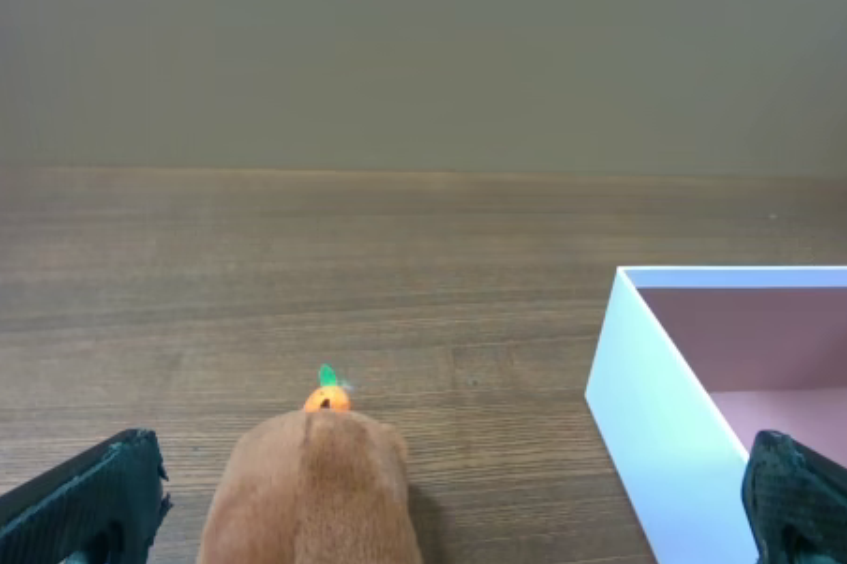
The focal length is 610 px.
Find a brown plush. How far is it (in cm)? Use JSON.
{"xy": [308, 523], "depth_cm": 18.1}
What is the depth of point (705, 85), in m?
0.633
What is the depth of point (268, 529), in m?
0.181
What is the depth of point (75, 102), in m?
0.554
